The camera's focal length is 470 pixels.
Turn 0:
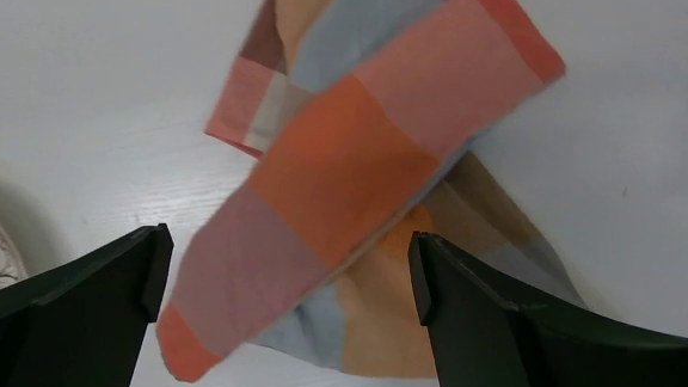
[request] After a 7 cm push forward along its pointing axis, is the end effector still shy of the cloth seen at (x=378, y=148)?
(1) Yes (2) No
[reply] 1
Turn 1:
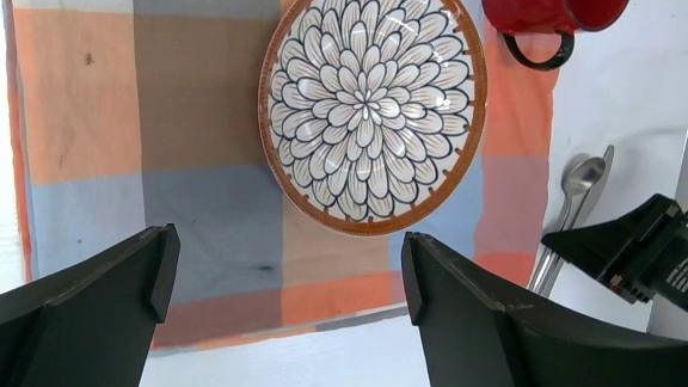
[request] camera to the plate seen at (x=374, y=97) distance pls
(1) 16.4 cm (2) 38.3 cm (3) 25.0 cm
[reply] 2
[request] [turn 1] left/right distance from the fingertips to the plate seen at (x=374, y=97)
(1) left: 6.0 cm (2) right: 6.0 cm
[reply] 2
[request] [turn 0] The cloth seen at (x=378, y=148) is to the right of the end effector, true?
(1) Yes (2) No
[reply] 1
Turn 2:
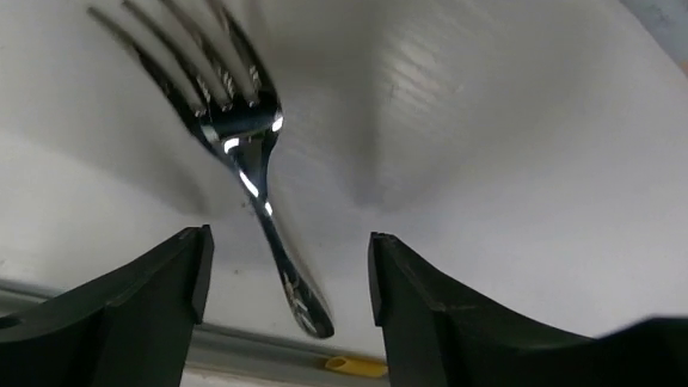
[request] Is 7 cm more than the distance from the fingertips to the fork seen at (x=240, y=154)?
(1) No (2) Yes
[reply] 2
